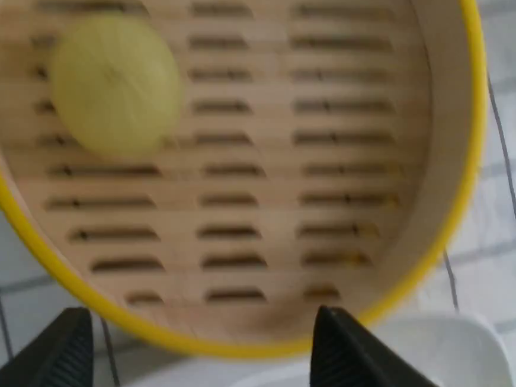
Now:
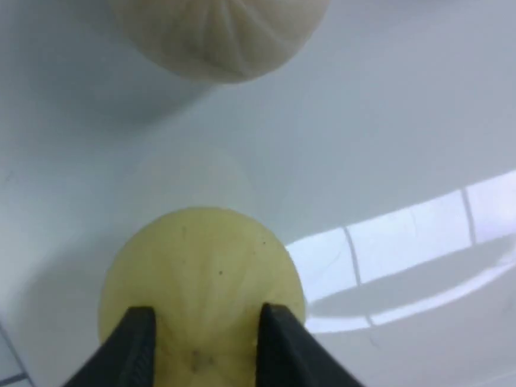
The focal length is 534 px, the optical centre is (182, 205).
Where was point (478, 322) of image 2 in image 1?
out of view
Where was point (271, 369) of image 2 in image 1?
on the gripper
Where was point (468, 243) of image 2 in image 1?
out of view
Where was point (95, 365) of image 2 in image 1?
on the gripper
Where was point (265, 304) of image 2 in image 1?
on the gripper
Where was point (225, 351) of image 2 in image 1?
moved
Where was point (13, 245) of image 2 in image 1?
out of view
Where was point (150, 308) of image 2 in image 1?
on the gripper
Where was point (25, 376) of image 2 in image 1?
out of view
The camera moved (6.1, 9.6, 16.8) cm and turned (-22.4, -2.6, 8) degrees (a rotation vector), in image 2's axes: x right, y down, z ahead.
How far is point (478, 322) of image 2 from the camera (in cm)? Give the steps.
In image 1: out of view, so can't triangulate
Depth by eye ~ 18.1 cm
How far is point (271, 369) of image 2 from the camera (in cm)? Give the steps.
In image 1: it moves with the camera, so can't triangulate
Depth by eye ~ 9.8 cm
